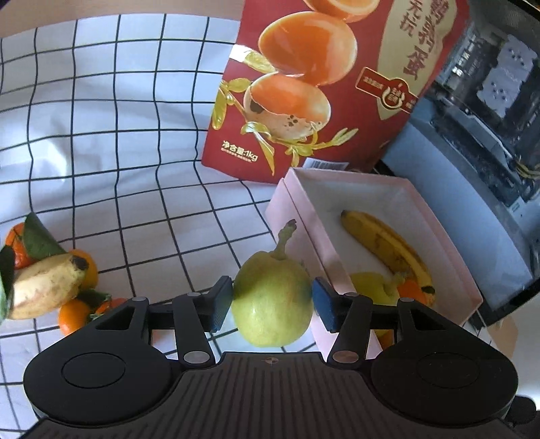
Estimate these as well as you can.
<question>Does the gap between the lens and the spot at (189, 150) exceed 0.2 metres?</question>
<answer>Yes.</answer>
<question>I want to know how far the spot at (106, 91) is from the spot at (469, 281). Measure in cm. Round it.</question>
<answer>About 46 centimetres.</answer>
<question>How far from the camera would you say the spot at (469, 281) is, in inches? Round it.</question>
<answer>About 9 inches.</answer>
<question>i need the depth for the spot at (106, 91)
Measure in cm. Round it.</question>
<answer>About 20 centimetres.</answer>
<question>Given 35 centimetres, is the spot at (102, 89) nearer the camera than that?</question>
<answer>Yes.</answer>
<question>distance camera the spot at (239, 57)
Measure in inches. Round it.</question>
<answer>About 8 inches.</answer>
